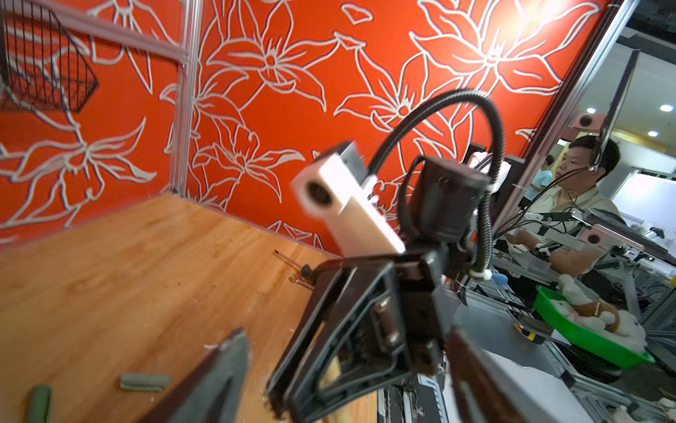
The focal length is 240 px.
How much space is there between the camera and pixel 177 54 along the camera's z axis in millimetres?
649

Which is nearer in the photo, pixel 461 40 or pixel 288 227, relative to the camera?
pixel 461 40

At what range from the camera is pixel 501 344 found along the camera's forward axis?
647 millimetres

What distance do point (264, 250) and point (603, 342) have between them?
1.333 m

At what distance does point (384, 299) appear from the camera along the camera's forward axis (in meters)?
0.144

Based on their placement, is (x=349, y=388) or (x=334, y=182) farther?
(x=334, y=182)

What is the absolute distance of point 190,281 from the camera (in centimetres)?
49.9

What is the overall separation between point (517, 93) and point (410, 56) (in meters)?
0.301

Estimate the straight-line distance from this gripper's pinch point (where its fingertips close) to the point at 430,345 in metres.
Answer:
0.077

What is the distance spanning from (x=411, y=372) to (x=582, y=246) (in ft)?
2.724

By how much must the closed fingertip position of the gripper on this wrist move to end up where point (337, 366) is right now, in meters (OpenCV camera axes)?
(-0.003, 0.039, 0.046)

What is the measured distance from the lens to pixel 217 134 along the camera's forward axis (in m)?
0.768

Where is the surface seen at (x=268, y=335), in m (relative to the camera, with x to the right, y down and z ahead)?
(-0.143, 0.234, 0.451)

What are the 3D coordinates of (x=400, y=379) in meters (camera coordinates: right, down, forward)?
(0.035, 0.099, 0.143)

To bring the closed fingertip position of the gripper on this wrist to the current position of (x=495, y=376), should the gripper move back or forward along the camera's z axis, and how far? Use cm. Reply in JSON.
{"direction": "back", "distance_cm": 2.3}

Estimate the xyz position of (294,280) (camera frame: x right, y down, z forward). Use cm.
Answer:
(-12.3, 18.1, 59.9)

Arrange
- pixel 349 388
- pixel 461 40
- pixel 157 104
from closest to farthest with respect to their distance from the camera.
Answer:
pixel 349 388, pixel 461 40, pixel 157 104

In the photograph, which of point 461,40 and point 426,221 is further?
point 461,40

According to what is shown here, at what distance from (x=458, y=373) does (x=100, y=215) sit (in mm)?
804

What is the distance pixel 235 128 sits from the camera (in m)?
0.755

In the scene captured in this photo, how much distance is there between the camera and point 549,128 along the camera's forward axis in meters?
0.625

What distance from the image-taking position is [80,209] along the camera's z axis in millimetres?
557

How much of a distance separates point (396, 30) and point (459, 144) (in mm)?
337

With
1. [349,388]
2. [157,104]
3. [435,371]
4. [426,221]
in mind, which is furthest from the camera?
[157,104]

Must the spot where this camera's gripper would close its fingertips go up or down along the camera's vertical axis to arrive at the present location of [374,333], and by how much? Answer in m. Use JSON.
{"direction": "down", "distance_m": 0.023}

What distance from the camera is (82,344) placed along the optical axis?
0.345 metres

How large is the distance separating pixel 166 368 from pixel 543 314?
1.379 meters
